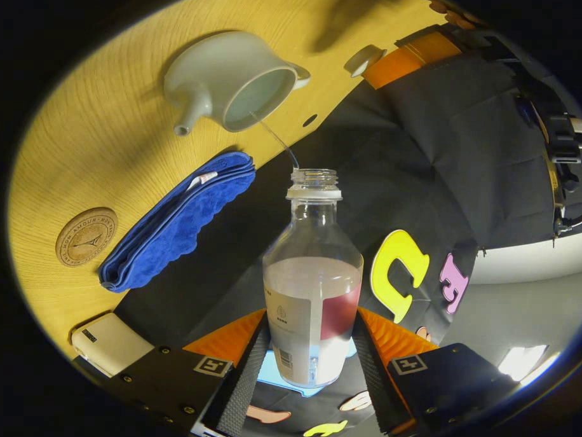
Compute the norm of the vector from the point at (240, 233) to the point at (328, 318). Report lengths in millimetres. Just about 444mm.
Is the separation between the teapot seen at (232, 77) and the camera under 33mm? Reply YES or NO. NO
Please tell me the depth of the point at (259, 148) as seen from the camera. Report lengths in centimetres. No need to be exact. I'd say 42cm.
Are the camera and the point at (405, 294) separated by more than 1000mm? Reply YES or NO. NO
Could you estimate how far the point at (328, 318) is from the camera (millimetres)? Around 91mm.
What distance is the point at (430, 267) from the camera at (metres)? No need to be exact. The camera is 0.68m from the point at (430, 267).
